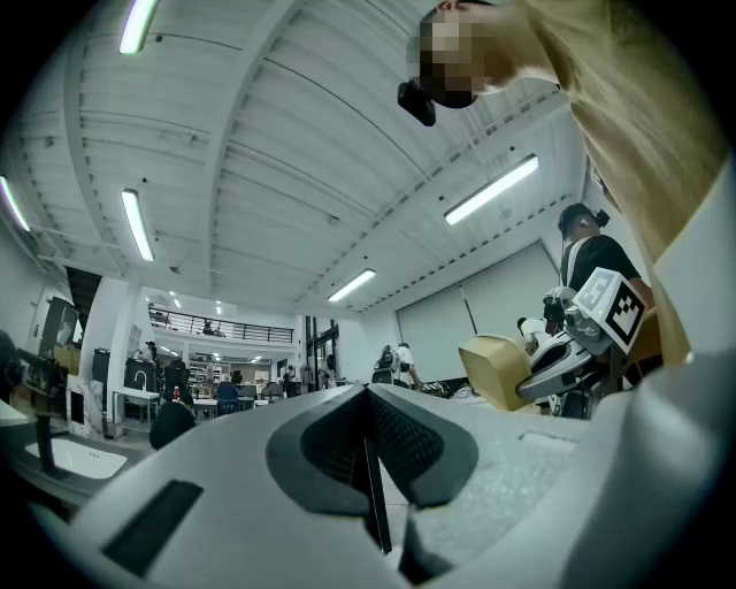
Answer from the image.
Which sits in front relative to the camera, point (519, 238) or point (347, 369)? point (519, 238)
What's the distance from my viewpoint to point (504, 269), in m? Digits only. 2.78
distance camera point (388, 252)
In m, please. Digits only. 2.73
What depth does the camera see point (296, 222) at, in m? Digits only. 1.94
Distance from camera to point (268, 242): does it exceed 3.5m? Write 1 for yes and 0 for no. 0
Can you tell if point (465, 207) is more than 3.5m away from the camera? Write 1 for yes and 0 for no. 0
